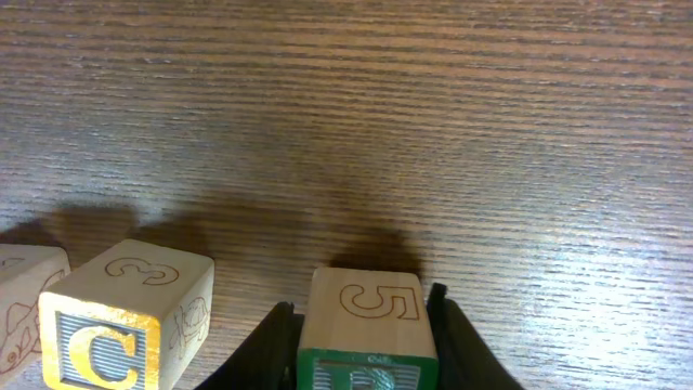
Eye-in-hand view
Prompt: What's the distance between the gripper's fingertips and the block at (123,313)?
Response: 2.1 inches

Prompt: Relative to where the hand is now, is the cube at (35,265) left or right?
Response: left

Prompt: How much more must the gripper move forward for its fingers to be level with the cube at (35,265)?
Response: 0.4 inches

